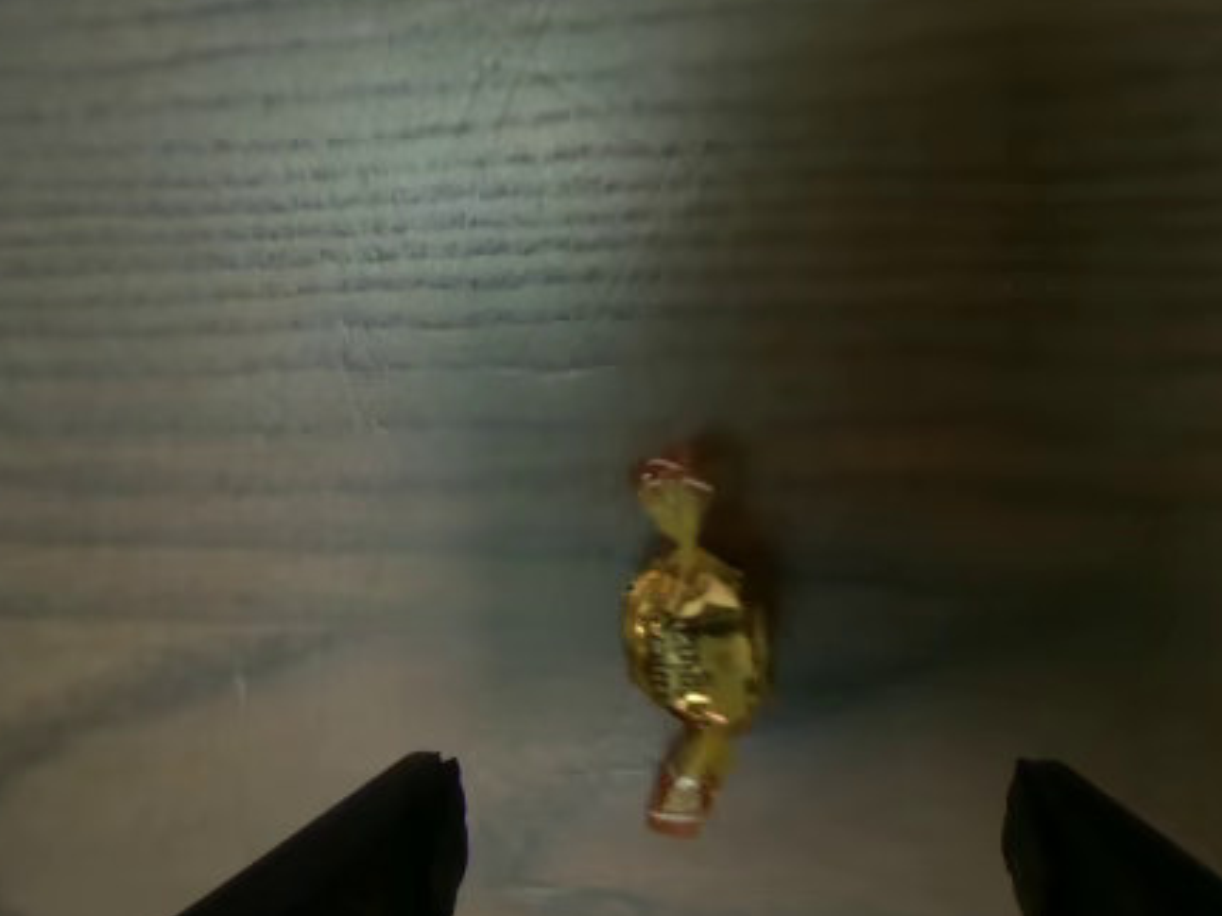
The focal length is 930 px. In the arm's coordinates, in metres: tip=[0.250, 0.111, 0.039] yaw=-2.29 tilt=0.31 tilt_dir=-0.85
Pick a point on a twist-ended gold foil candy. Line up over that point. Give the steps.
Twist-ended gold foil candy: at (698, 642)
Spot straight below the gripper: (764, 591)
Gap right in the image ≈ -0.009 m
Gap up in the image ≈ -0.005 m
Image right, in the arm's axes = (cos(yaw), sin(yaw)) = (cos(-2.29), sin(-2.29)) = (-0.659, -0.752)
Image up, in the arm's axes = (-sin(yaw), cos(yaw)) = (0.752, -0.659)
Move = gap right × image right + gap up × image up = -0.009 × (-0.659, -0.752) + (-0.005) × (0.752, -0.659) = (0.002, 0.010) m
Target = tip + move = (0.250, 0.111) + (0.002, 0.010) = (0.252, 0.121) m
Length of the move = √(0.002² + 0.010²) = 0.010 m
Lined up before moving (within 0.02 m)? 0.010 < 0.02, so yes
